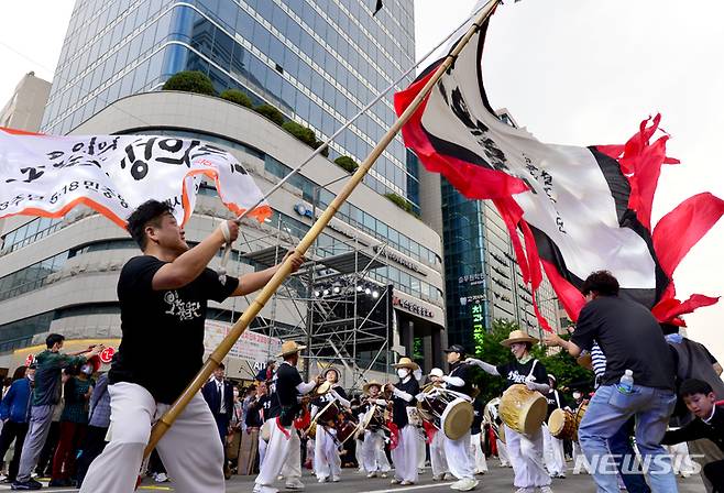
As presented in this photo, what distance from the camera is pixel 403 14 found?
57.2m

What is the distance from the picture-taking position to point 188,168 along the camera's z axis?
5441 millimetres

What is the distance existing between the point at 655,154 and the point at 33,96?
5778 centimetres

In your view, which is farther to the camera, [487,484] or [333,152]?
[333,152]

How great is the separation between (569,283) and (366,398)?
7342 mm

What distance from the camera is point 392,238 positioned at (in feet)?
127

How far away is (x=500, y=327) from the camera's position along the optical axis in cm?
3956

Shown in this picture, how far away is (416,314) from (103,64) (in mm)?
28935

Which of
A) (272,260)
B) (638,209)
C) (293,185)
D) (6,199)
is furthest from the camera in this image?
(293,185)

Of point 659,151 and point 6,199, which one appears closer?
point 6,199

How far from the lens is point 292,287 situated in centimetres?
2656

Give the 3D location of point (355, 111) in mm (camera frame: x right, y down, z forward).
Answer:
(-523, -11645, 43500)

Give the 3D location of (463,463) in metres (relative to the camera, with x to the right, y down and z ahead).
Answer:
(1.58, 3.36, 7.79)

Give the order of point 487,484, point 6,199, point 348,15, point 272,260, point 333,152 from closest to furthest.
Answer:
point 6,199
point 487,484
point 272,260
point 333,152
point 348,15

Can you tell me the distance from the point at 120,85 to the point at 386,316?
23.6m

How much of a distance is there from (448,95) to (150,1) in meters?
34.6

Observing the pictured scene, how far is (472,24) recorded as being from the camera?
15.9 feet

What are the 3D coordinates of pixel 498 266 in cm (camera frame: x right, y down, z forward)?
(1695, 252, 6228)

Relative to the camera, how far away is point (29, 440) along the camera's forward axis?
7.12m

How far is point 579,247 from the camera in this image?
6301mm

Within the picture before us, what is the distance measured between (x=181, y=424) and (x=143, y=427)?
0.28 m

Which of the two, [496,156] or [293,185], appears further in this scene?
[293,185]

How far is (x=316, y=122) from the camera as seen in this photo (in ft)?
123
